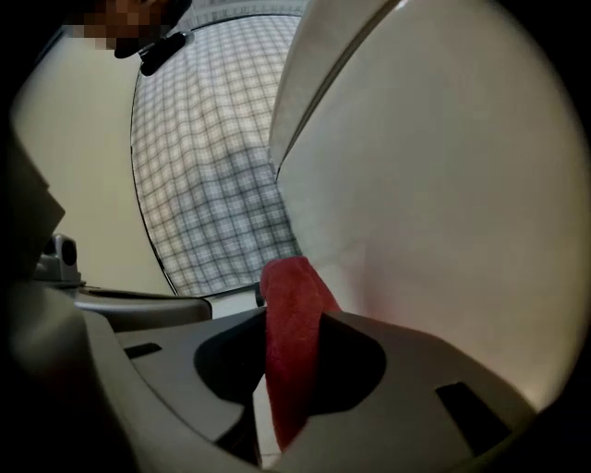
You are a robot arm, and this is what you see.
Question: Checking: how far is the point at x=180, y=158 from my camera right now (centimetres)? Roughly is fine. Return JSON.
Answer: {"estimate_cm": 44}

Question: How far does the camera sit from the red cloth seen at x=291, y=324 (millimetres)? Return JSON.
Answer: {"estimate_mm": 78}

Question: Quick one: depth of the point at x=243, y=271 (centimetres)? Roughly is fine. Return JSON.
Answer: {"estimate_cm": 54}

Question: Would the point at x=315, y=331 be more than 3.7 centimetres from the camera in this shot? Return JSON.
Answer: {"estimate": true}

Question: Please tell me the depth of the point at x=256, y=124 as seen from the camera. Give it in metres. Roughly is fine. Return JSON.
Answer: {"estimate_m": 0.46}

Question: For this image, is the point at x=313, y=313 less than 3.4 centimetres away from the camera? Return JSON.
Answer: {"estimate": false}

